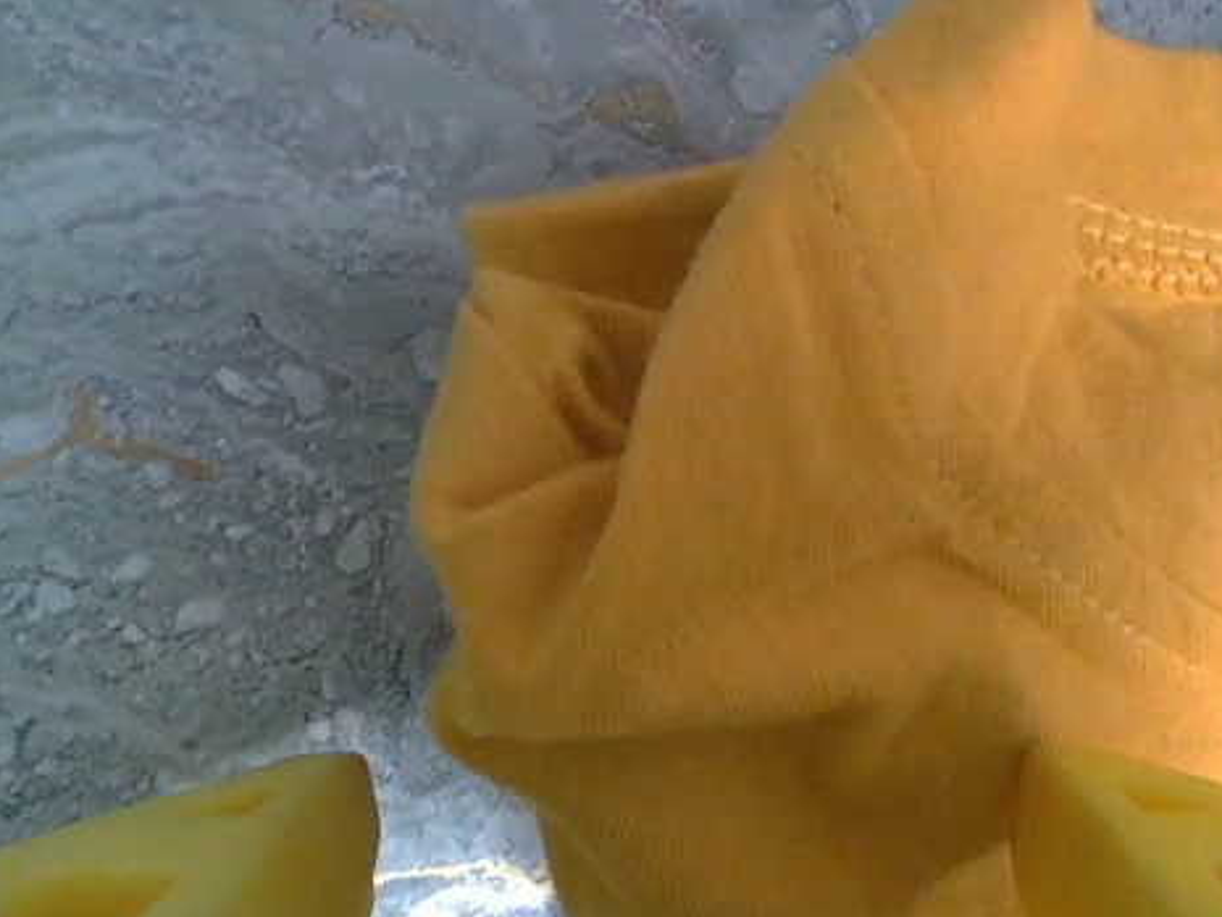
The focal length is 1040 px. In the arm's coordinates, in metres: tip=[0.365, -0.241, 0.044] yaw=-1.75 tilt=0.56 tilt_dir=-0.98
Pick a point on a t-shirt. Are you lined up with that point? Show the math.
T-shirt: at (952, 471)
Spot straight below the gripper: (689, 807)
Offset right in the image ≈ 0.017 m
Offset up in the image ≈ 0.031 m
Image right, in the arm's axes = (cos(yaw), sin(yaw)) = (cos(-1.75), sin(-1.75)) = (-0.178, -0.984)
Image up, in the arm's axes = (-sin(yaw), cos(yaw)) = (0.984, -0.178)
Move = offset right × image right + offset up × image up = 0.017 × (-0.178, -0.984) + 0.031 × (0.984, -0.178) = (0.027, -0.022) m
Goal = tip + move = (0.365, -0.241) + (0.027, -0.022) = (0.392, -0.263) m
Distance to move = √(0.027² + (-0.022)²) = 0.035 m
Lined up (within 0.02 m)? 0.035 ≥ 0.02, so no
